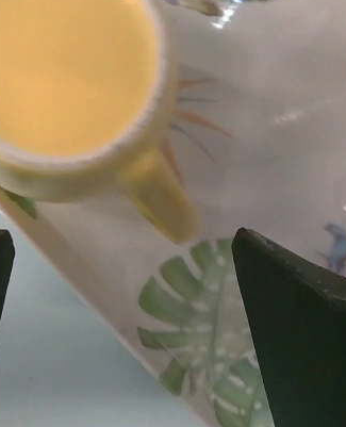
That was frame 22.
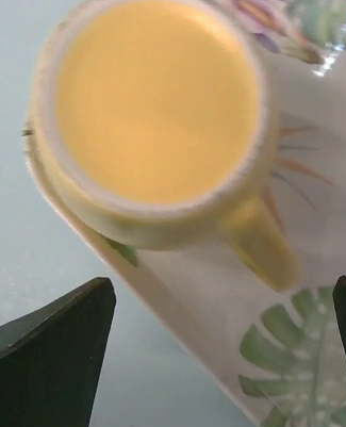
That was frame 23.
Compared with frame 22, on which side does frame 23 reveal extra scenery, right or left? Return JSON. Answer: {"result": "left"}
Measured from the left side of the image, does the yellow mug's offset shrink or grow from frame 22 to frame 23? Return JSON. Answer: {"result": "grow"}
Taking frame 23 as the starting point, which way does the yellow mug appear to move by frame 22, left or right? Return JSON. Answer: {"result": "left"}
